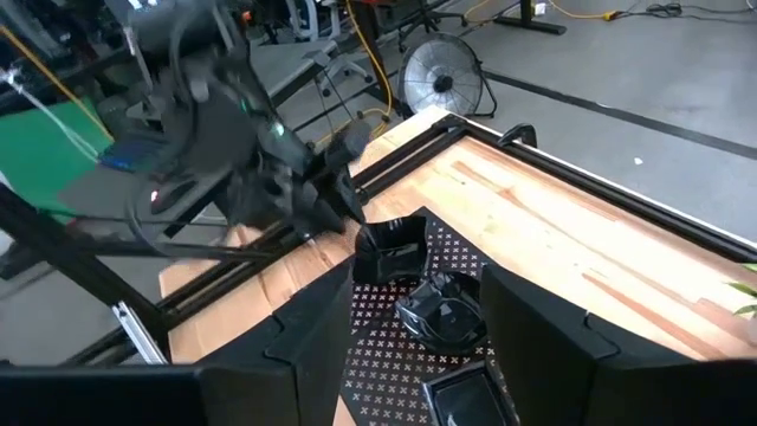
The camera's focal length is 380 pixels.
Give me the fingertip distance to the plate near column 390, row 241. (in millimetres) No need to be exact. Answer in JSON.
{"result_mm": 382}
